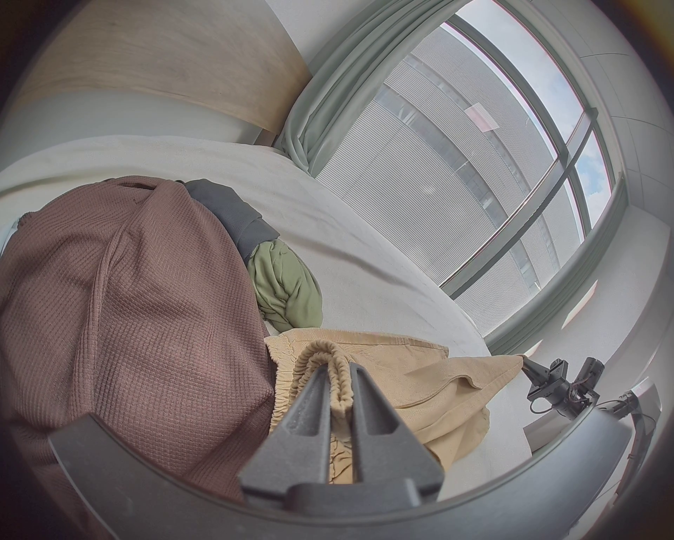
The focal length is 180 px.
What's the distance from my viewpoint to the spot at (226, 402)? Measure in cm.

8.4

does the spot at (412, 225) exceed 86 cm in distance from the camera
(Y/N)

Y

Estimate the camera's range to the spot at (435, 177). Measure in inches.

39.9

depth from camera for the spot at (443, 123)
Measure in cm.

85.0

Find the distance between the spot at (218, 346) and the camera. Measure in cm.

11.0

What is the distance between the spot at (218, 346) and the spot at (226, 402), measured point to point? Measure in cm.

4.1

